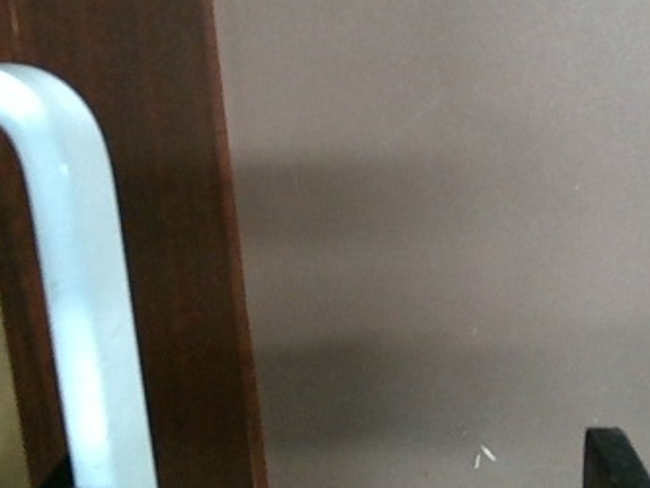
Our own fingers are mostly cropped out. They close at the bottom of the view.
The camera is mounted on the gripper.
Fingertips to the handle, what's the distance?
4.0 in

